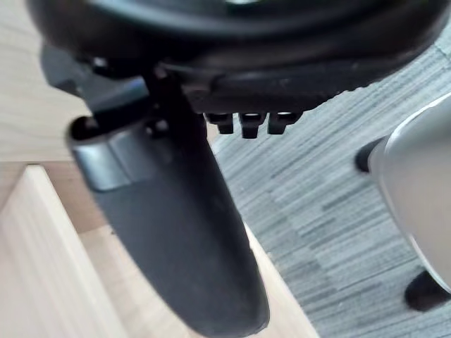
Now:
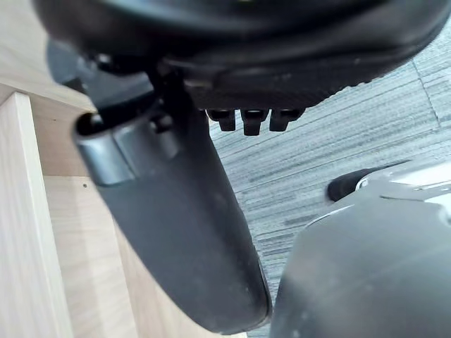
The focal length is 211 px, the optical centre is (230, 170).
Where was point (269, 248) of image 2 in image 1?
[314, 239]
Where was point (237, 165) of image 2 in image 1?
[252, 167]
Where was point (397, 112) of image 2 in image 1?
hidden
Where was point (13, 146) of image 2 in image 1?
[42, 219]
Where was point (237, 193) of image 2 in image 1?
[262, 193]
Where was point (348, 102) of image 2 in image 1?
hidden
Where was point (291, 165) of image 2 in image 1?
[309, 149]
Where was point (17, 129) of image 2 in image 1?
[40, 200]
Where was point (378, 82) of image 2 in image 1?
hidden
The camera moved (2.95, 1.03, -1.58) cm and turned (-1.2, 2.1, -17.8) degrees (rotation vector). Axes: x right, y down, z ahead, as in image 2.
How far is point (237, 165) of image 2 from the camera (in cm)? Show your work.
In image 1: (252, 167)
Lens distortion: small
With the camera's turn undone = (252, 167) rotated by (1.2, -2.1, 17.8) degrees = (245, 168)
Parallax in x = 245 - 237 = 8 px, too small to triangulate
Depth ~ 64.6 cm
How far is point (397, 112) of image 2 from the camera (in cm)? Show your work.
In image 1: hidden, so can't triangulate
Depth ~ 49.3 cm
